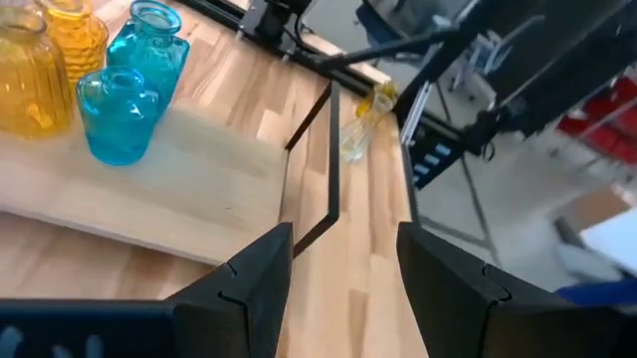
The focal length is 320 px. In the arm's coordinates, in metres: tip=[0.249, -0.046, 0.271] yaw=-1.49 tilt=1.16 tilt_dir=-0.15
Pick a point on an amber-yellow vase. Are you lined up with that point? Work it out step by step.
Amber-yellow vase: pixel (36, 112)
Going straight down, the gripper lands: below the image
Offset right in the image: about -0.208 m
Offset up in the image: about 0.190 m
Image right, in the arm's axes = (cos(yaw), sin(yaw)) = (cos(-1.49), sin(-1.49)) = (0.081, -0.997)
Image up, in the arm's axes = (-sin(yaw), cos(yaw)) = (0.997, 0.081)
Move = offset right * image right + offset up * image up = -0.208 * (0.081, -0.997) + 0.190 * (0.997, 0.081) = (0.173, 0.223) m
New position = tip + move = (0.249, -0.046) + (0.173, 0.223) = (0.422, 0.177) m
Distance to move = sqrt(0.173^2 + 0.223^2) = 0.282 m
Lined up (within 0.02 m)? 0.282 >= 0.02, so no
